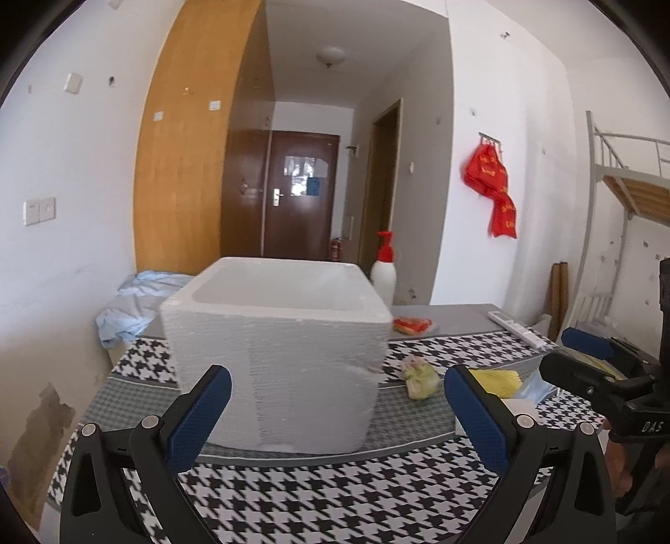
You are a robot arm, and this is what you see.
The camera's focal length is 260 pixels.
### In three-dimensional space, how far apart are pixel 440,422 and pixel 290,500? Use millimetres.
206 millimetres.

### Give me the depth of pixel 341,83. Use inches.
95.6 inches.

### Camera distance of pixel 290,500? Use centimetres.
17.4 centimetres.

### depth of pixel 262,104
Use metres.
2.004 metres.

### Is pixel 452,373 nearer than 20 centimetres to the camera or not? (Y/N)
Y.

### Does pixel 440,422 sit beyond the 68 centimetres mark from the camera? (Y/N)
N.

